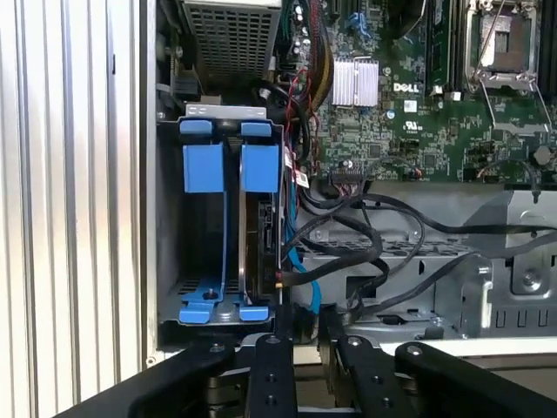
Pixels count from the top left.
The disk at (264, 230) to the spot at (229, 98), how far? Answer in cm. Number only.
16.9
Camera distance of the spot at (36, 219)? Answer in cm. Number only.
31.9
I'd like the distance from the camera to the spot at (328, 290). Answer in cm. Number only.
26.5
